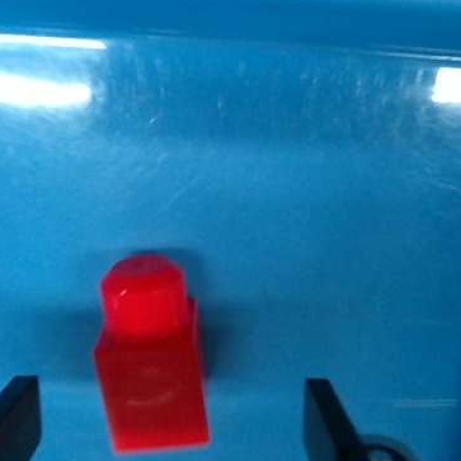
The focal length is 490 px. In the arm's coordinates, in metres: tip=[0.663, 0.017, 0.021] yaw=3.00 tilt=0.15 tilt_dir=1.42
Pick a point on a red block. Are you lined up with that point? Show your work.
Red block: at (153, 358)
Spot straight below the gripper: (171, 411)
Offset right in the image ~ -0.005 m
Offset up in the image ~ 0.025 m
Image right, in the arm's axes = (cos(yaw), sin(yaw)) = (cos(3.00), sin(3.00)) = (-0.990, 0.141)
Image up, in the arm's axes = (-sin(yaw), cos(yaw)) = (-0.141, -0.990)
Move = offset right * image right + offset up * image up = -0.005 * (-0.990, 0.141) + 0.025 * (-0.141, -0.990) = (0.001, -0.025) m
New position = tip + move = (0.663, 0.017) + (0.001, -0.025) = (0.664, -0.008) m
Length of the move = sqrt(0.001**2 + (-0.025)**2) = 0.025 m
Lined up (within 0.02 m)? 0.025 >= 0.02, so no
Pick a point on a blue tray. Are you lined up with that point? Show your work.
Blue tray: at (363, 234)
Spot straight below the gripper: (171, 411)
Offset right in the image ~ 0.067 m
Offset up in the image ~ 0.054 m
Image right, in the arm's axes = (cos(yaw), sin(yaw)) = (cos(3.00), sin(3.00)) = (-0.990, 0.141)
Image up, in the arm's axes = (-sin(yaw), cos(yaw)) = (-0.141, -0.990)
Move = offset right * image right + offset up * image up = 0.067 * (-0.990, 0.141) + 0.054 * (-0.141, -0.990) = (-0.074, -0.044) m
New position = tip + move = (0.663, 0.017) + (-0.074, -0.044) = (0.589, -0.027) m
Length of the move = sqrt((-0.074)**2 + (-0.044)**2) = 0.086 m
Lined up (within 0.02 m)? 0.086 >= 0.02, so no
